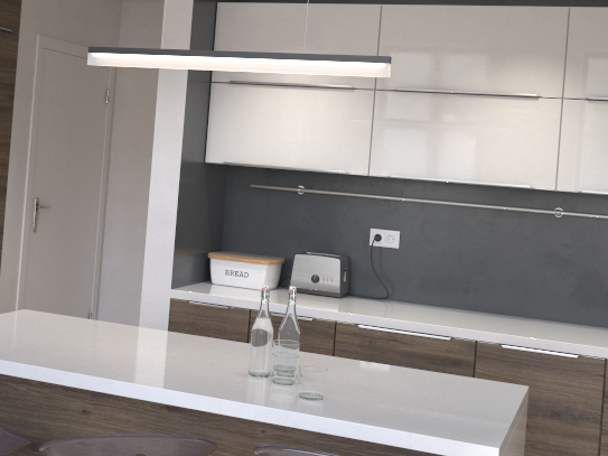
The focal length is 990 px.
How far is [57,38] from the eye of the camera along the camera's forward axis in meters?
5.92

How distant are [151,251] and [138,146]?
213 centimetres

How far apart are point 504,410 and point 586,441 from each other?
4.78 feet

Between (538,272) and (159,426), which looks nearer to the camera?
(159,426)

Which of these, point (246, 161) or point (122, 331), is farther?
point (246, 161)

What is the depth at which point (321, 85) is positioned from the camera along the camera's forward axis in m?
4.67

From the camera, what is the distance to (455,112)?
4.50 metres

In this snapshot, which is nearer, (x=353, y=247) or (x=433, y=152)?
(x=433, y=152)

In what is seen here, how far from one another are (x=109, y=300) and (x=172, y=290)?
2.24 meters

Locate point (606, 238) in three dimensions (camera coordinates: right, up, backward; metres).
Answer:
(1.36, -0.04, -4.65)

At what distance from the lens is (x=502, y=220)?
15.7ft

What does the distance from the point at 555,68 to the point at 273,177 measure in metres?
1.51

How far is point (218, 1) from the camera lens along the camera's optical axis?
4846 mm

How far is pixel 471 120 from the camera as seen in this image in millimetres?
4483

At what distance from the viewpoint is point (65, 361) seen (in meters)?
2.90

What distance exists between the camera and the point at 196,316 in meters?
4.61

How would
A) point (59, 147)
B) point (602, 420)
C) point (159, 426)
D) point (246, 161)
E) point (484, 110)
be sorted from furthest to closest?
point (59, 147), point (246, 161), point (484, 110), point (602, 420), point (159, 426)

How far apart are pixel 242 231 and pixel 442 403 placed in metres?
2.48

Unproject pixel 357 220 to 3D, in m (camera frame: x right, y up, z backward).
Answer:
(0.26, 0.04, -4.98)

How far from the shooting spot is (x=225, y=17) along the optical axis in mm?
4809

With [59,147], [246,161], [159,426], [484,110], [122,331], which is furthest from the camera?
[59,147]

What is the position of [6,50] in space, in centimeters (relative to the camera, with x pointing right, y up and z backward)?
(-168, 99, -542)

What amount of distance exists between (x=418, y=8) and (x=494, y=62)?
0.43 meters
